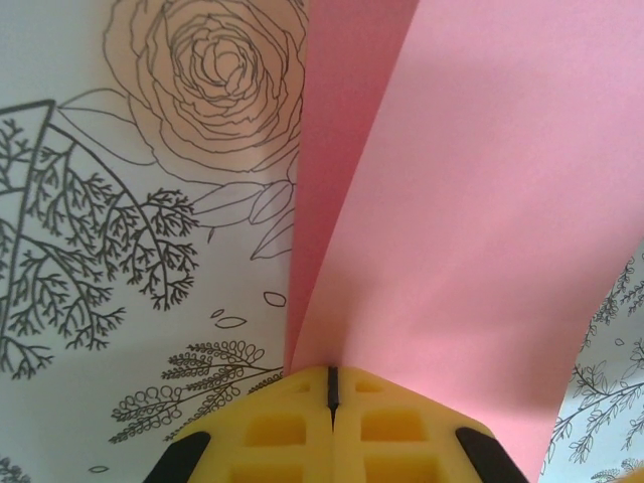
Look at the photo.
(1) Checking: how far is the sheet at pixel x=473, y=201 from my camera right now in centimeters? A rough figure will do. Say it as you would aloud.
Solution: nine centimetres
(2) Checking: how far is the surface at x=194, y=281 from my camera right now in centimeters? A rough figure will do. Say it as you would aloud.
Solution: eight centimetres
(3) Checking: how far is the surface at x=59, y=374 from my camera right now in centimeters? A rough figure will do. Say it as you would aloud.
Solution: seven centimetres
